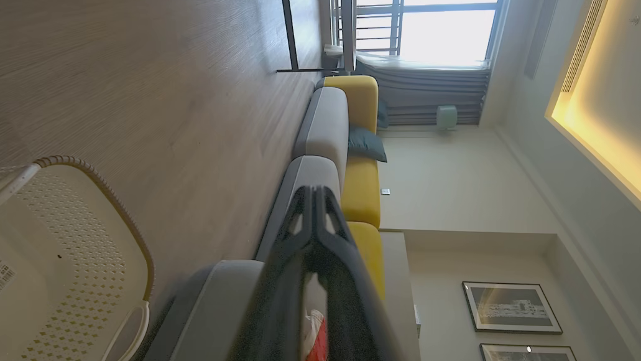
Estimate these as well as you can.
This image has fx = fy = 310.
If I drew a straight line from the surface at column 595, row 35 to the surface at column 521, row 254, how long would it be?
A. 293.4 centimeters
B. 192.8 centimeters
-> B
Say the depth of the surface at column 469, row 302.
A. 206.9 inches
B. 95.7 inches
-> B
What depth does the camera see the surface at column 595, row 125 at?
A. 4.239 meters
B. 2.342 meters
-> B
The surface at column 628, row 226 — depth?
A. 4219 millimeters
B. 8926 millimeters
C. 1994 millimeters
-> C
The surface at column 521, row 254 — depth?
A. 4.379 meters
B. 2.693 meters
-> B
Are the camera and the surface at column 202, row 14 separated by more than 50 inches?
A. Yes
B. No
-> B
